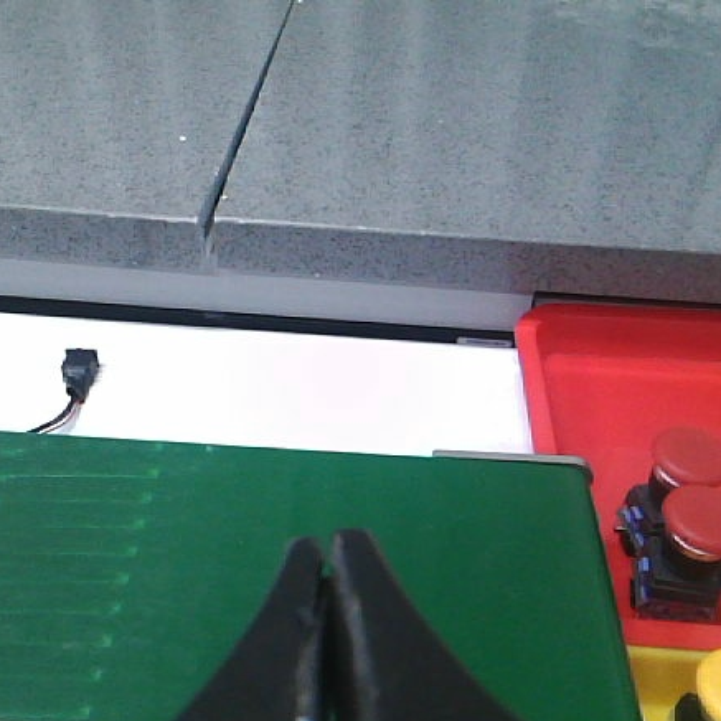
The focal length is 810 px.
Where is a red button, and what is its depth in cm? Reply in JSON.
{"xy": [706, 520], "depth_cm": 36.8}
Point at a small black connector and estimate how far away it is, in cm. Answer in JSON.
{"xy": [83, 362], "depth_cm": 53.7}
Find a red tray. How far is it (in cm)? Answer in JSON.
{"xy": [614, 375], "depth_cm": 55.4}
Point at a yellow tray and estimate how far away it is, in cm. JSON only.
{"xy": [662, 672], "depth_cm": 37.5}
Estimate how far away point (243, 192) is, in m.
0.54
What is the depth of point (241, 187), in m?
0.55
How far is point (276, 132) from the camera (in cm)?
61.2
